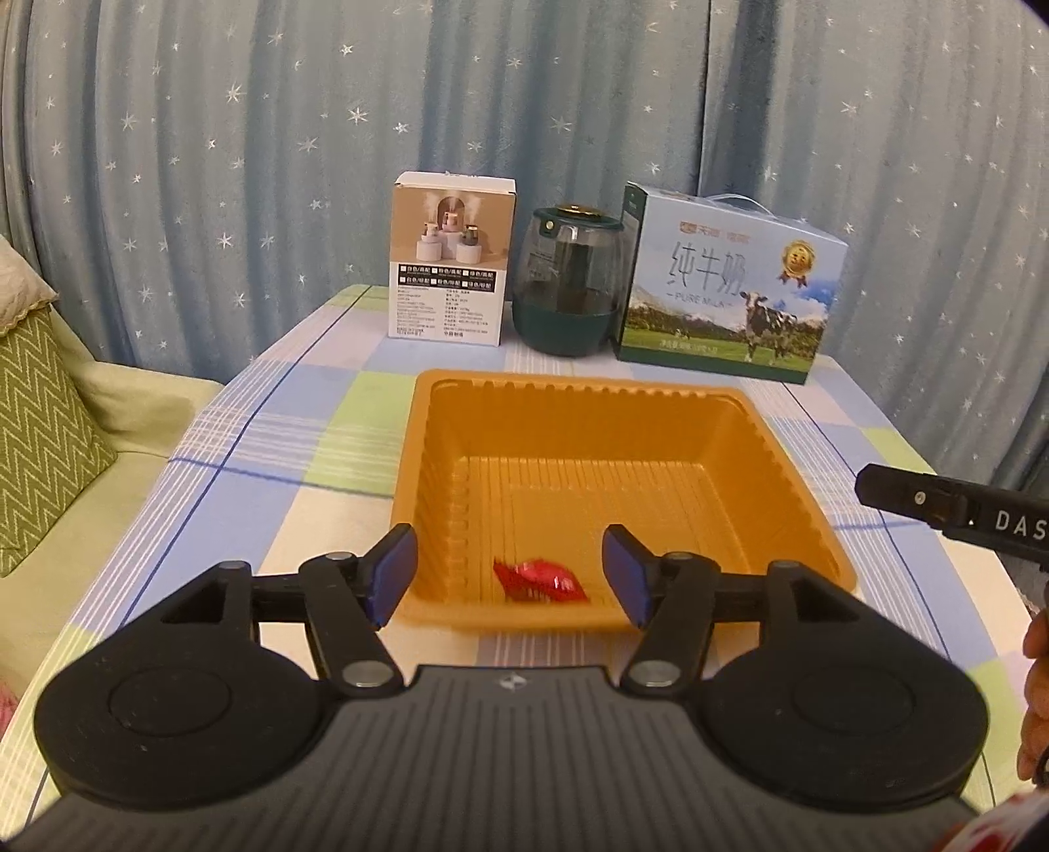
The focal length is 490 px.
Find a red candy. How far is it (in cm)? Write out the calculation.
Location: (537, 578)
Endpoints: (499, 580), (577, 580)
Span in the image = 577 − 499 = 78 px
Real span ≈ 4.2 cm
Depth = focal length × real span ÷ span in the image = 490 × 4.2 ÷ 78 = 26.4 cm
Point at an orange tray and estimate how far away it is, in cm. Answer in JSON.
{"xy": [515, 468], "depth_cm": 39.0}
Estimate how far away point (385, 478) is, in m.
0.369
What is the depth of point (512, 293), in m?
0.584
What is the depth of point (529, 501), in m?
0.361
